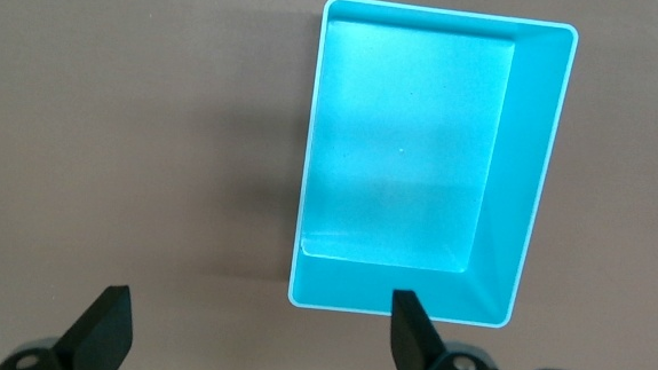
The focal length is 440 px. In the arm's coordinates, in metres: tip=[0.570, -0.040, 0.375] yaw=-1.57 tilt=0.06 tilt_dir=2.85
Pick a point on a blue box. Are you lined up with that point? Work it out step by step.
Blue box: at (437, 102)
Where the gripper would land: (287, 135)
Error right in the picture ≈ 0.177 m
Error up in the picture ≈ 0.037 m
Picture right, in the arm's axes = (cos(yaw), sin(yaw)) = (cos(-1.57), sin(-1.57)) = (0.001, -1.000)
Picture up, in the arm's axes = (-sin(yaw), cos(yaw)) = (1.000, 0.001)
Move = error right · picture right + error up · picture up = 0.177 · (0.001, -1.000) + 0.037 · (1.000, 0.001) = (0.037, -0.177) m
New position = tip + move = (0.570, -0.040) + (0.037, -0.177) = (0.607, -0.217) m
Length of the move = √(0.037² + (-0.177)²) = 0.181 m
Lined up (within 0.02 m)? 0.181 ≥ 0.02, so no
